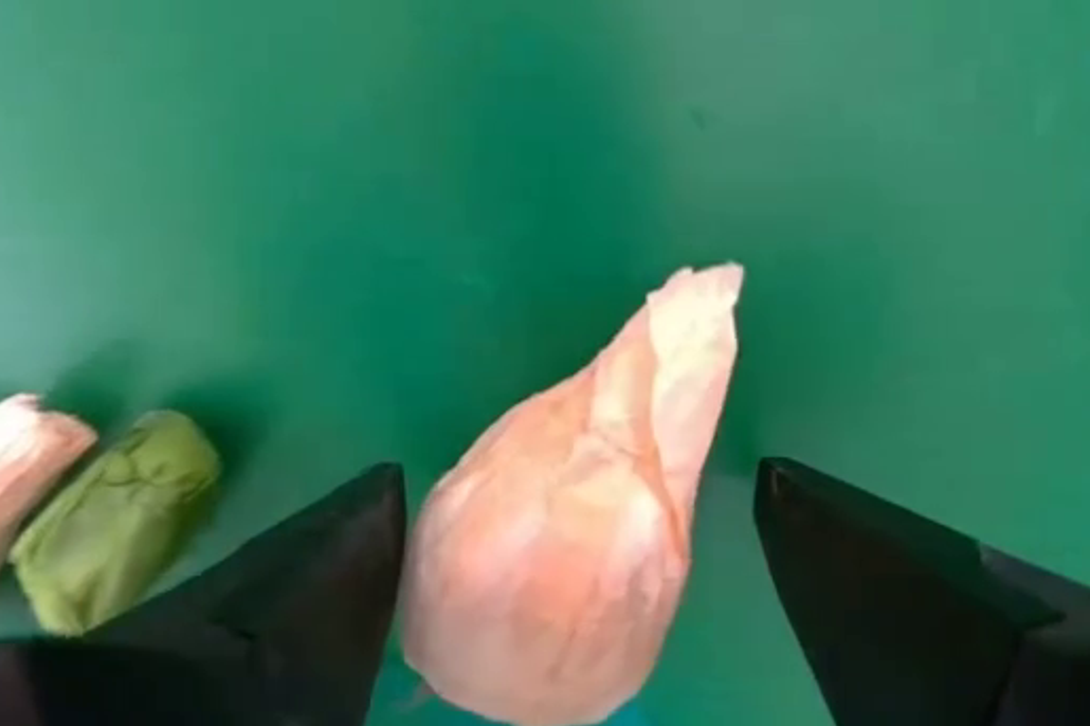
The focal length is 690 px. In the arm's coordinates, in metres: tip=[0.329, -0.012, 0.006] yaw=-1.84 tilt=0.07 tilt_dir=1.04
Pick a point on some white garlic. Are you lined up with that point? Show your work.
White garlic: at (570, 530)
Spot straight below the gripper: (571, 500)
Gap right in the image ≈ -0.001 m
Gap up in the image ≈ 0.008 m (measured parallel to the ground, though from here the point appears below the landing spot)
Image right, in the arm's axes = (cos(yaw), sin(yaw)) = (cos(-1.84), sin(-1.84)) = (-0.266, -0.964)
Image up, in the arm's axes = (-sin(yaw), cos(yaw)) = (0.964, -0.266)
Move = gap right × image right + gap up × image up = -0.001 × (-0.266, -0.964) + 0.008 × (0.964, -0.266) = (0.008, -0.001) m
Target = tip + move = (0.329, -0.012) + (0.008, -0.001) = (0.337, -0.013) m
Distance to move = √(0.008² + (-0.001)²) = 0.008 m
Lined up (within 0.02 m)? 0.008 < 0.02, so yes
